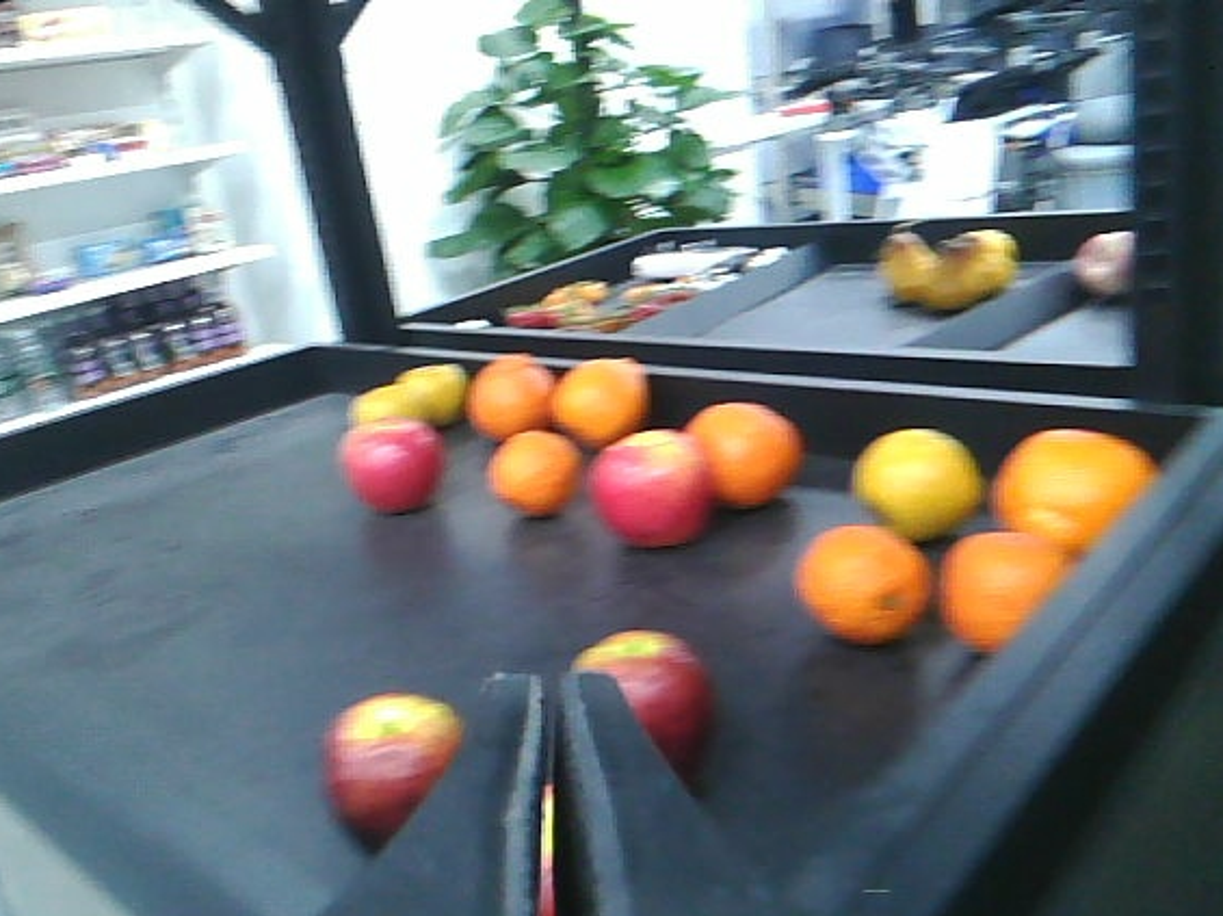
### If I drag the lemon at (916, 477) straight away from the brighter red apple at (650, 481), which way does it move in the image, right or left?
right

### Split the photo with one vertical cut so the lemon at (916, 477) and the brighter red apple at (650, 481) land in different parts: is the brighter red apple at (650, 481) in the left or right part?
left

